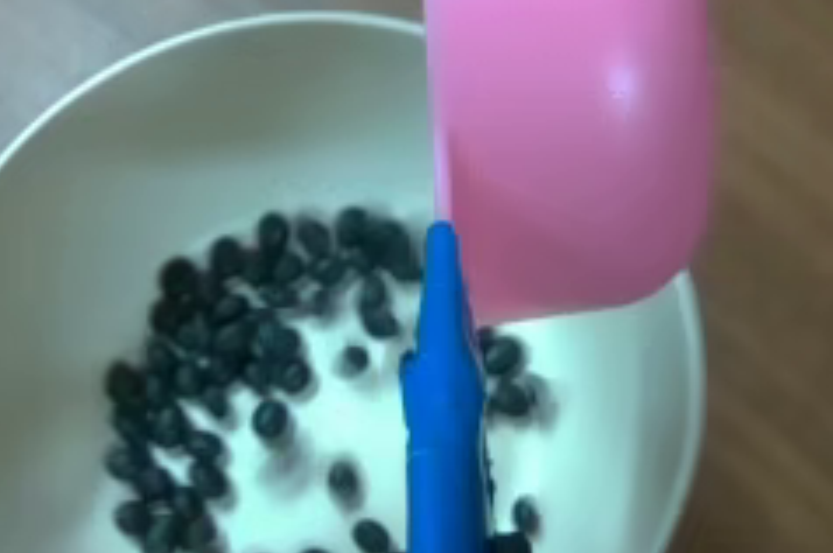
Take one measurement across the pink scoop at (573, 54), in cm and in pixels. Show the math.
Physical size ≈ 3.1 cm
Edges: (428, 65), (707, 44)
Size in the image = √((707 − 428)² + (65 − 44)²) = 280 px
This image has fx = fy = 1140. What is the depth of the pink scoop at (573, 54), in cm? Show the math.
Depth = focal length × physical size ÷ size in the image = 1140 × 3.1 ÷ 280 = 12.6 cm
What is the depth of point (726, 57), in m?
0.392
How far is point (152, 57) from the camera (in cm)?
26.7
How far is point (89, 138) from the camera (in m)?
0.269
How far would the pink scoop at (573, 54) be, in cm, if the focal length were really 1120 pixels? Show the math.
Depth = focal length × physical size ÷ size in the image = 1120 × 3.1 ÷ 280 = 12.4 cm
